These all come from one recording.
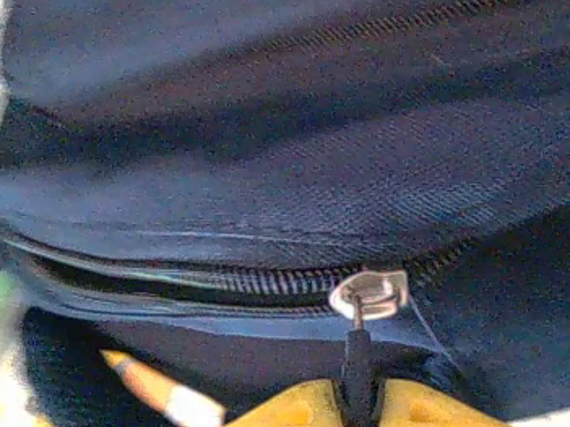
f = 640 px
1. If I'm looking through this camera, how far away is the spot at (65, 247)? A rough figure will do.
160 millimeters
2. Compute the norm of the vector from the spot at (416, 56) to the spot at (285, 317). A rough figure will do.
61 millimeters
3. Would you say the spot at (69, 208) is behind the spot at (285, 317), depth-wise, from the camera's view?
yes
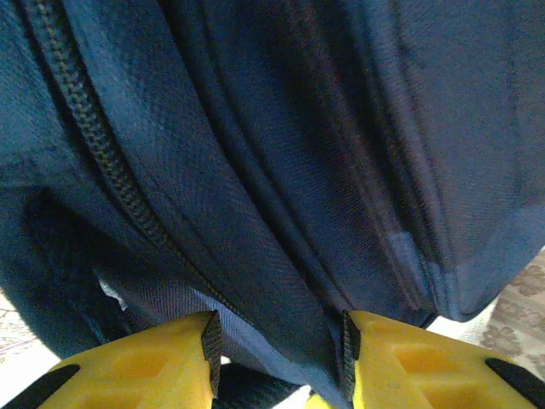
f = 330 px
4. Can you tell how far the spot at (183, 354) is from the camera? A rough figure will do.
67 millimeters
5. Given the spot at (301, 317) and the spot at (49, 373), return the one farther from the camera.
the spot at (301, 317)
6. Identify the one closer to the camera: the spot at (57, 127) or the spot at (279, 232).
the spot at (57, 127)
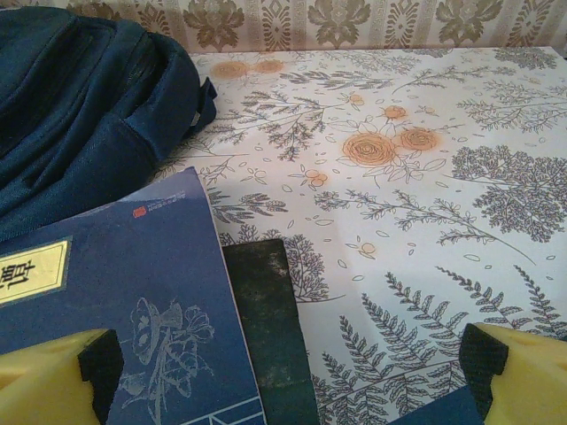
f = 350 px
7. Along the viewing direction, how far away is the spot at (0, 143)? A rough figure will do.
186 millimeters
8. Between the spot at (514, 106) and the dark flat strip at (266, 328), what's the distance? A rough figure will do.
287 millimeters
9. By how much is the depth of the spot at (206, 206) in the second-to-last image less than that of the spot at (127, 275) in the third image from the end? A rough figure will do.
80 millimeters
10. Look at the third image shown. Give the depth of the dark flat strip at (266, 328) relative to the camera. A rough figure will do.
157 millimeters
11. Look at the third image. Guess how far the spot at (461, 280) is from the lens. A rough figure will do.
188 millimeters
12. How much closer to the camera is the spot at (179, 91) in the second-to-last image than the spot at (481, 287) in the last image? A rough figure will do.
122 millimeters
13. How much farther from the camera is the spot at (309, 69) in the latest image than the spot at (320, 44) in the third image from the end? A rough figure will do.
212 millimeters
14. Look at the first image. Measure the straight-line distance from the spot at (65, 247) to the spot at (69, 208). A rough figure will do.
10 millimeters
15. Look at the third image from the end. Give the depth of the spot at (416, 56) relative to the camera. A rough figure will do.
131 millimeters
